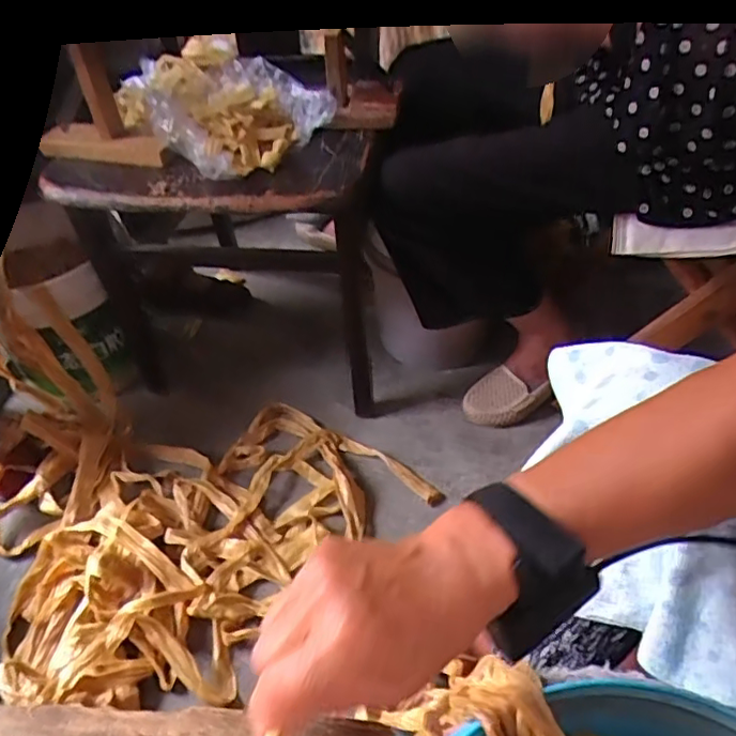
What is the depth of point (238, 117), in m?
0.826
